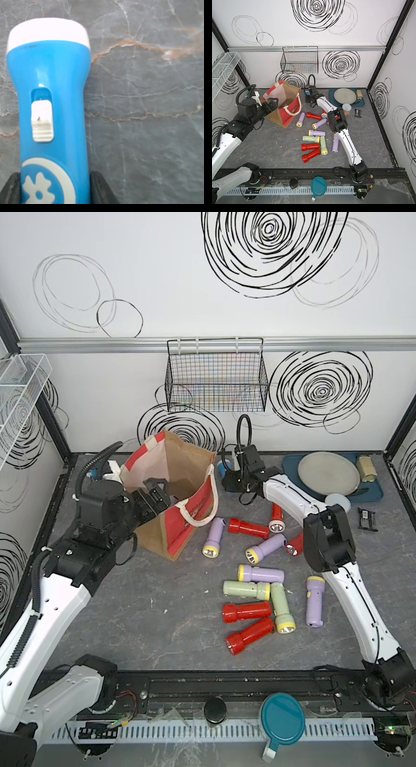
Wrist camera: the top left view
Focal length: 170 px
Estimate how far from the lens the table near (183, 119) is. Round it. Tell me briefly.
Around 11 cm.
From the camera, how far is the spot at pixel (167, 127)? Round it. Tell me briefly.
11 cm.
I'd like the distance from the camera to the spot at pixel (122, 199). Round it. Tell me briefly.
10 cm.
